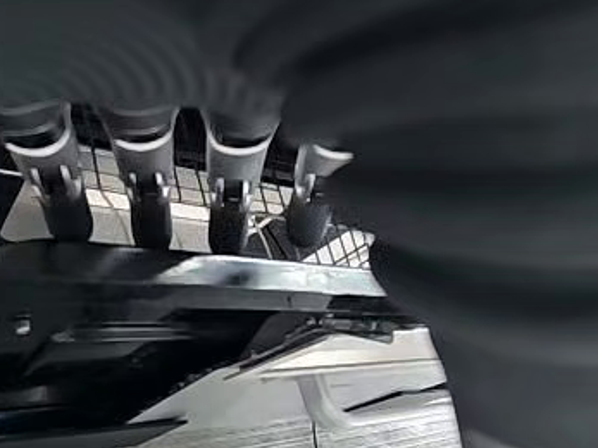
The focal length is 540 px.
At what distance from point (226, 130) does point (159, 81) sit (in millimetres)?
64

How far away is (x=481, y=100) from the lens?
58 mm

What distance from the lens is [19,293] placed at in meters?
0.14

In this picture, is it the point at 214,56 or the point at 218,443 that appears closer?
the point at 214,56

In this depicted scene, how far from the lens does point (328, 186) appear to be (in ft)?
0.27

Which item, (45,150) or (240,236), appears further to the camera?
(240,236)

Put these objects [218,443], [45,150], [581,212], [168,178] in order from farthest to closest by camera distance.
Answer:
[218,443], [168,178], [45,150], [581,212]

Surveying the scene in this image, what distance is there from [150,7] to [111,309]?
11.9cm

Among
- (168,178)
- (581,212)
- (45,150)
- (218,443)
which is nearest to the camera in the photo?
(581,212)

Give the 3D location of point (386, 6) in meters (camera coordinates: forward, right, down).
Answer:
(0.057, 0.008, -0.020)

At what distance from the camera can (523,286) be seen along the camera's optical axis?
2.63 inches

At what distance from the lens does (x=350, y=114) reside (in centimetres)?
6.8

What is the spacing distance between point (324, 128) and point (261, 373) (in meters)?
0.20

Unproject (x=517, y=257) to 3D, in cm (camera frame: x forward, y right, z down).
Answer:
(6.4, 2.4, 0.4)

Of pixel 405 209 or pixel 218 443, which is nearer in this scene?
pixel 405 209

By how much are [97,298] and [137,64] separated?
9.5 cm

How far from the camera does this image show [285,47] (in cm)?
6.6

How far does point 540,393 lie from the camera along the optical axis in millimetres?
73

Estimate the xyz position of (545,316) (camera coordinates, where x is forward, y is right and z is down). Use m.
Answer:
(0.067, 0.028, 0.011)

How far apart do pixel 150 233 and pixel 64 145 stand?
0.156 ft

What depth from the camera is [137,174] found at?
0.16 m

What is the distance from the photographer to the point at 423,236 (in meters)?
0.07
